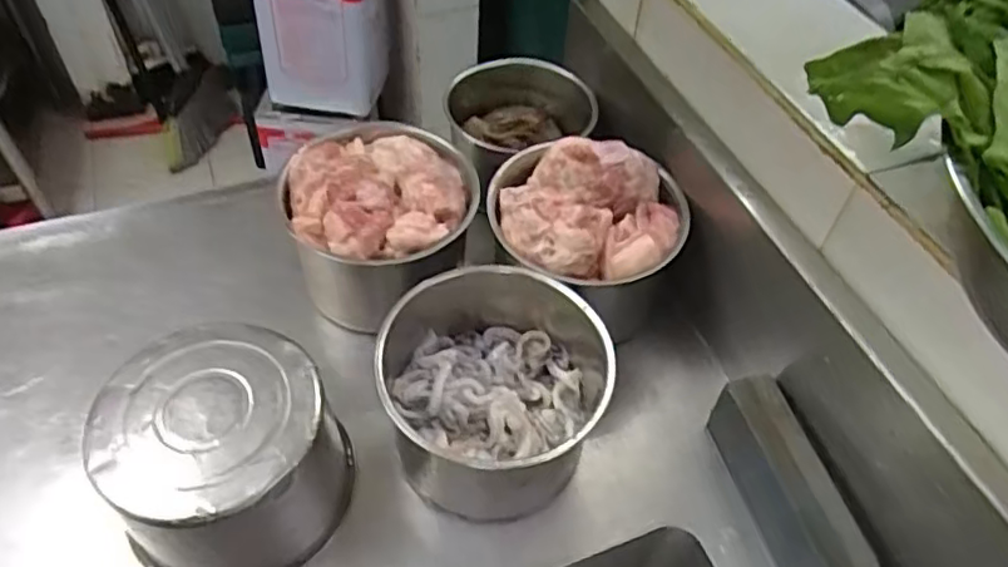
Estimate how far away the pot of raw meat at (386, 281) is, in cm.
69.4
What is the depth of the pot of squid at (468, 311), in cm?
58.9
